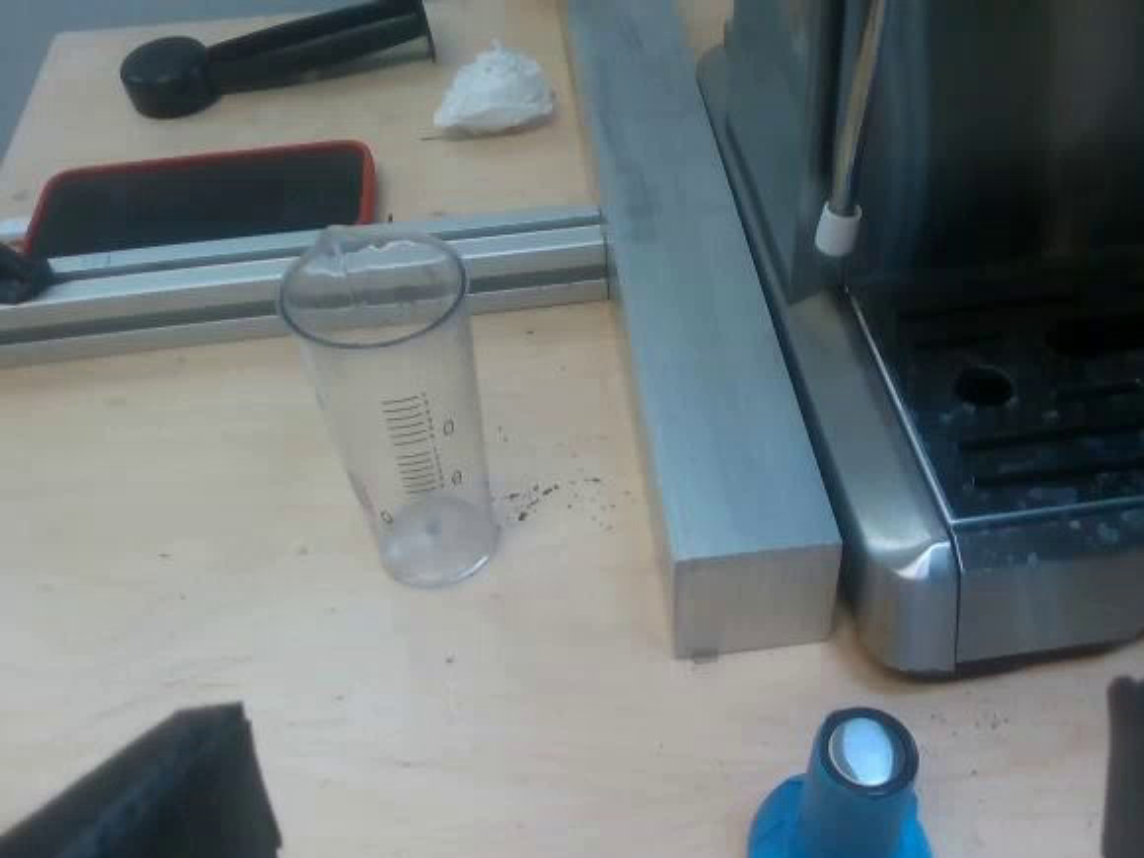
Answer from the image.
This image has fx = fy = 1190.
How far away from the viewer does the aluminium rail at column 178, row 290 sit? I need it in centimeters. 47.3 centimeters
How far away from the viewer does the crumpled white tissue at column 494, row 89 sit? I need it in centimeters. 57.7 centimeters
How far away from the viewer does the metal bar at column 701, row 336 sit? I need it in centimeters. 41.4 centimeters
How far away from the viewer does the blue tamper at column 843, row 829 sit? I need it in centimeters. 29.4 centimeters
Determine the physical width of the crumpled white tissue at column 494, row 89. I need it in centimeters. 5.2 centimeters
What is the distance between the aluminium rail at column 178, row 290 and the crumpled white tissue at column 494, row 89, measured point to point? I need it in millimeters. 191 millimeters
